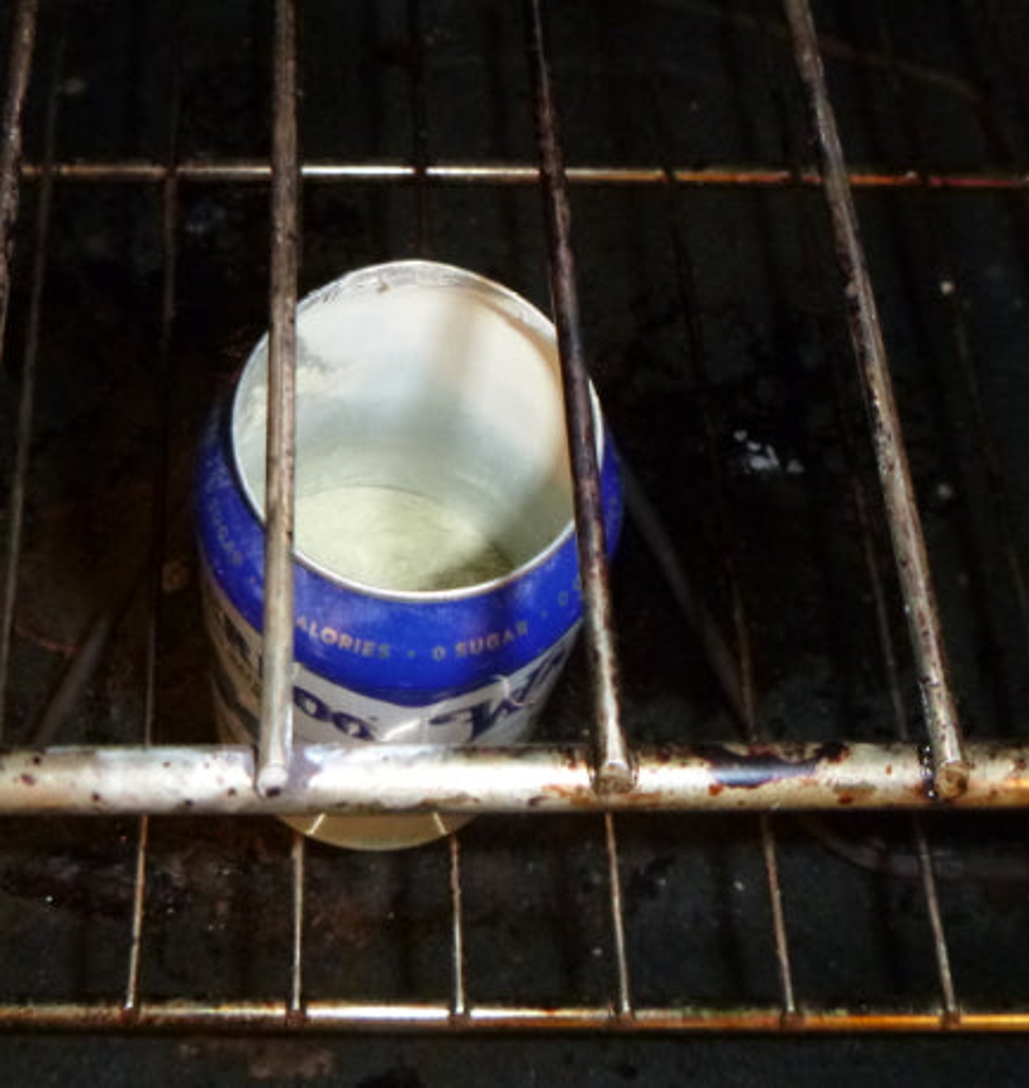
**Question:** distance from camera to the can's cut rim at pixel (419,279)? Reply in plain English.
**Answer:** The z-distance from the camera to the can's cut rim at pixel (419,279) is 31.3cm.

**Question:** The point at (357,554) vs the point at (53,773): is the first one farther from the camera? (Y/N)
**Answer:** Y

**Question:** Say the depth of the point at (371,773). Reply in plain English.
**Answer:** The range from the camera to the point at (371,773) is 24.0cm.

**Question:** What's the distance between the point at (371,773) and the can's cut rim at pixel (419,279)? Reply in plain English.
**Answer:** The can's cut rim at pixel (419,279) lies at a distance from the point at (371,773) of about 10.1cm.

